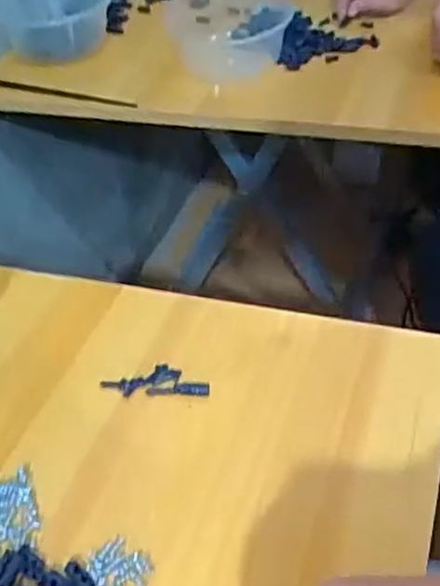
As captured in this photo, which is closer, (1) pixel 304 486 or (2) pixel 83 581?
(2) pixel 83 581

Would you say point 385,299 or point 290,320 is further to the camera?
point 385,299

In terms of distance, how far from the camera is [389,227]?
117.9 cm

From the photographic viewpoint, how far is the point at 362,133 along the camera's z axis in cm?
69.9

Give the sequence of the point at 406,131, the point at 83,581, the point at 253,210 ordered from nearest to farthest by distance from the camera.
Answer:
the point at 83,581, the point at 406,131, the point at 253,210

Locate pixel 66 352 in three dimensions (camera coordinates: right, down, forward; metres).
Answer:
(-0.104, 0.041, 0.474)

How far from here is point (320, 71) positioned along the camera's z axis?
2.545 ft

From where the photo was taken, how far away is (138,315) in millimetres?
504

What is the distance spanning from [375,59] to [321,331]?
0.44 meters

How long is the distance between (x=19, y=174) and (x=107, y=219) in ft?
0.83

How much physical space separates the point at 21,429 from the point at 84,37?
53.2cm

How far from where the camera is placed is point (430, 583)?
23.6 centimetres

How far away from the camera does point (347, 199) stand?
1155 millimetres

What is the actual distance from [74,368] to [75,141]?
0.63 metres

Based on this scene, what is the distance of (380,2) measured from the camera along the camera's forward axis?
32.61 inches

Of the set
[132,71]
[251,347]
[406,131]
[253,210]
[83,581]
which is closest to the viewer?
[83,581]

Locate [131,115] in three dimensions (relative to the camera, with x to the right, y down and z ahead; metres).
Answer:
(-0.091, -0.181, 0.741)

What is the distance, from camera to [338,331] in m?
0.47

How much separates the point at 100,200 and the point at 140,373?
70.3cm

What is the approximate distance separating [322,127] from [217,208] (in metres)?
0.48

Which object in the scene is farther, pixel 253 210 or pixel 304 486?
pixel 253 210

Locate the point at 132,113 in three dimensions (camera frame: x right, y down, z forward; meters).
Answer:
(-0.090, -0.182, 0.740)

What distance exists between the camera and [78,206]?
1.11 m
